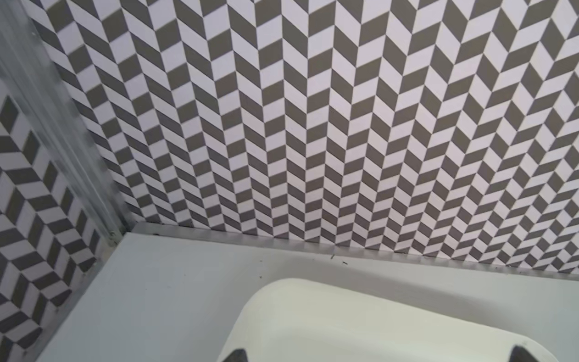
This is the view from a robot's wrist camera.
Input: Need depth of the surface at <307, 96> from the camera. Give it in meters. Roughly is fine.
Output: Depth: 0.37 m.
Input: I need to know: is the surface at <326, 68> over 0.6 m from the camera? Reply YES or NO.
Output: NO
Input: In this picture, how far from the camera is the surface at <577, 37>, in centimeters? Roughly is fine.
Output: The depth is 26 cm.
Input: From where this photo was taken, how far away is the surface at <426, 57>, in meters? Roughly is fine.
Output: I'd say 0.31 m.
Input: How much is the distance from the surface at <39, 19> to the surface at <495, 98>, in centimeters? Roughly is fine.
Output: Somewhere around 50 cm.
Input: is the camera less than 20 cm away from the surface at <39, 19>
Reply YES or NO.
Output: NO
